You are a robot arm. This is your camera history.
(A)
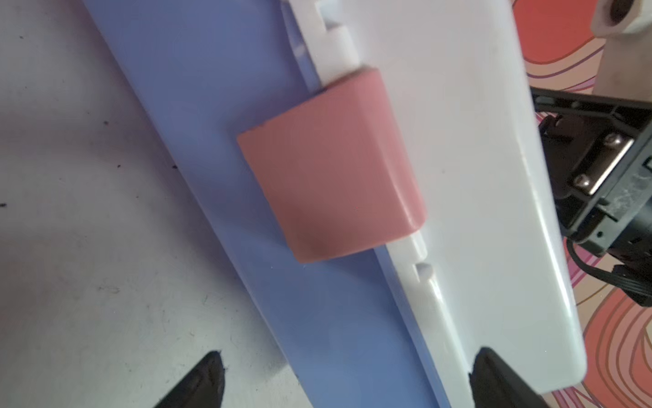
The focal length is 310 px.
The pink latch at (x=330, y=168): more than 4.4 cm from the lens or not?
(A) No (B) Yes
(B)
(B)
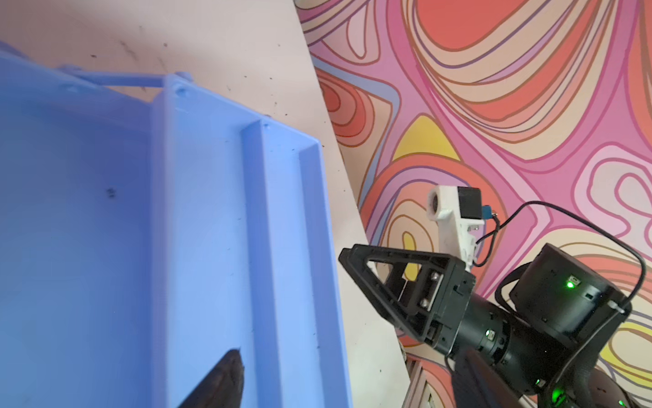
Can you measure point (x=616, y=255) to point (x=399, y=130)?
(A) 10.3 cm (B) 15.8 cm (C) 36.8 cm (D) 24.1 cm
(C)
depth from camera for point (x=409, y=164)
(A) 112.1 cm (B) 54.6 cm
(B)
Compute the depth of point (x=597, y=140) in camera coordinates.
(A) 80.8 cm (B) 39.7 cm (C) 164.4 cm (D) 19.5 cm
(B)
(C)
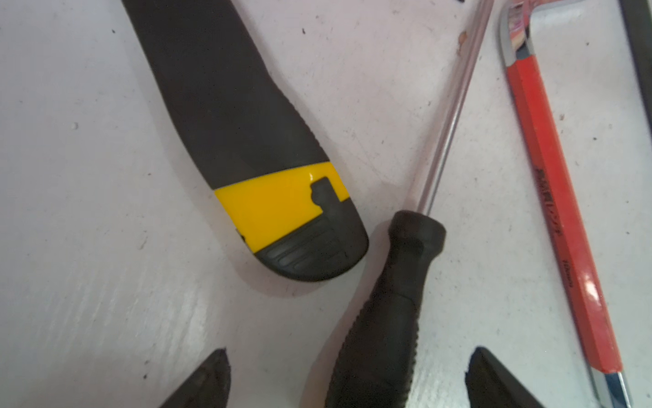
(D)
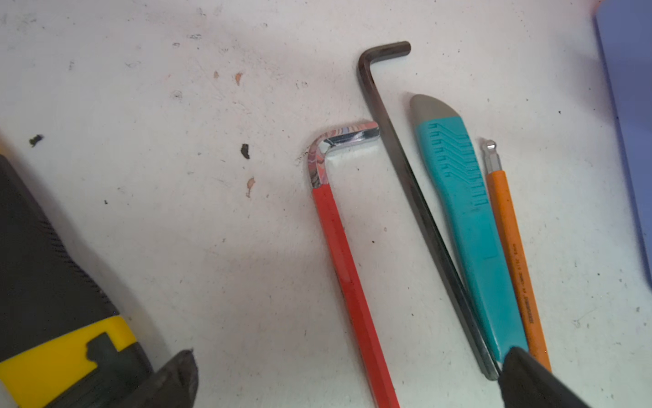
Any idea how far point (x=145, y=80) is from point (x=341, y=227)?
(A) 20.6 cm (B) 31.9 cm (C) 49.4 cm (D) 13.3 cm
(D)
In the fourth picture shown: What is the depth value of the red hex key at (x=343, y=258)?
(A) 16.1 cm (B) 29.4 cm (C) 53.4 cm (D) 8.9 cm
(A)
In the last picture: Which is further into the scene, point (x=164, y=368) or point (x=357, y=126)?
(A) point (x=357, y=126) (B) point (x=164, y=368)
(A)
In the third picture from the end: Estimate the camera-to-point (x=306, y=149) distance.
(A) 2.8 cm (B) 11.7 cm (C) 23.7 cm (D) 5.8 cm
(C)
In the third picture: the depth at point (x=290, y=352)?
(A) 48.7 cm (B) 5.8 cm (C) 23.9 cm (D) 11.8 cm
(D)
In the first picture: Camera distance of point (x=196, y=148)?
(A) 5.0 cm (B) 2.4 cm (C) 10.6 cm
(C)
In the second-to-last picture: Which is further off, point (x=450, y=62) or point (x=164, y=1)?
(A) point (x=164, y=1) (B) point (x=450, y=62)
(B)
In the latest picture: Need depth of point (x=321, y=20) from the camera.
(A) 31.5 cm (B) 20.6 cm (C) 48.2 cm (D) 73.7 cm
(B)
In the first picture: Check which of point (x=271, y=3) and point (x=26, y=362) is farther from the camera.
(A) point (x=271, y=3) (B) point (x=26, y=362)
(B)
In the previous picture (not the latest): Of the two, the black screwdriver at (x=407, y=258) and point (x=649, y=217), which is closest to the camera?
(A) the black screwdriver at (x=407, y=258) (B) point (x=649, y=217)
(A)
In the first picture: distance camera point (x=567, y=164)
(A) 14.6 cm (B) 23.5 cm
(A)
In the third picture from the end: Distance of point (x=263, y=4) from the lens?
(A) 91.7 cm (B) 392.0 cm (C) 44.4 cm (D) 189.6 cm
(C)
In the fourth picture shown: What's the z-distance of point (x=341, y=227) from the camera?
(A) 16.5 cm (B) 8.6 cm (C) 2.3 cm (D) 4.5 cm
(A)
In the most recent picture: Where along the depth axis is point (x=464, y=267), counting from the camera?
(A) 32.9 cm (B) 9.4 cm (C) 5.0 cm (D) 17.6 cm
(D)
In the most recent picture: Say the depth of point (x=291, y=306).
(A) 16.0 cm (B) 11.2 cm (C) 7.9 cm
(A)
